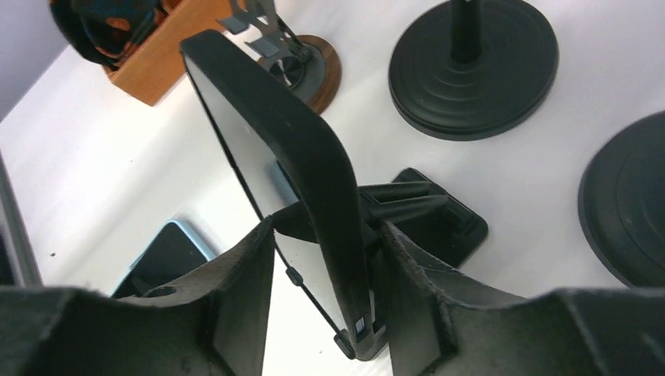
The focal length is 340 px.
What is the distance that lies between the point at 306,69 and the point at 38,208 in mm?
357

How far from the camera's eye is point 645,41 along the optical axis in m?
0.209

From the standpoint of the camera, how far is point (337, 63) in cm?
28.8

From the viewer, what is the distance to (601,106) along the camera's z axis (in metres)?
0.207

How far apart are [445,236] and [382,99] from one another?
0.385 feet

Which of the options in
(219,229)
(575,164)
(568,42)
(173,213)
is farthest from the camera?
(173,213)

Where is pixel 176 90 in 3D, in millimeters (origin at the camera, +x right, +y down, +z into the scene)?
(-164, -105, 358)

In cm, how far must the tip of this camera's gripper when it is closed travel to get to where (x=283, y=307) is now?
12.3

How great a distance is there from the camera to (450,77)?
23.2 cm

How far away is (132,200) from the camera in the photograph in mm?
336

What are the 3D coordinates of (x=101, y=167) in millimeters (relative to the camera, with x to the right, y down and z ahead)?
(-251, -24, 369)

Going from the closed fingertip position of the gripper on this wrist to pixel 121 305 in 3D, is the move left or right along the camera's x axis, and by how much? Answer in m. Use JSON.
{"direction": "left", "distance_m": 0.025}

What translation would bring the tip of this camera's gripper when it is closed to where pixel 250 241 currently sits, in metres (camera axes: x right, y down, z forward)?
(-0.026, 0.001, -0.034)

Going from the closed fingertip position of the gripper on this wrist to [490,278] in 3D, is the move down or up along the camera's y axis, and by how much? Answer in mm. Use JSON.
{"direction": "down", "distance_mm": 37}

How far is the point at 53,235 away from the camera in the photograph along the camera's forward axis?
0.366 meters

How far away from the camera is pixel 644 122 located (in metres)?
0.187

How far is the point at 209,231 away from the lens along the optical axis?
290mm

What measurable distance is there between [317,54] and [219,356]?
0.879 ft

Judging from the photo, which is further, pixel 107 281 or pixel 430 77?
pixel 107 281

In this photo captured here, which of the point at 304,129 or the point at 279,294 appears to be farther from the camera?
the point at 279,294

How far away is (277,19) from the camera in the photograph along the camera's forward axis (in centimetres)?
21.8

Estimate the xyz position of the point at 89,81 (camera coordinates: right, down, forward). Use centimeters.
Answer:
(-30.6, -13.7, 42.6)

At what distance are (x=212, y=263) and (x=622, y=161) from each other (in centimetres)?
21.5

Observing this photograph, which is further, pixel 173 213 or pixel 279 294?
pixel 173 213

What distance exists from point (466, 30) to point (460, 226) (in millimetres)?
120

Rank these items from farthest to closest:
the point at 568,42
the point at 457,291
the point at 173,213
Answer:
the point at 173,213
the point at 568,42
the point at 457,291
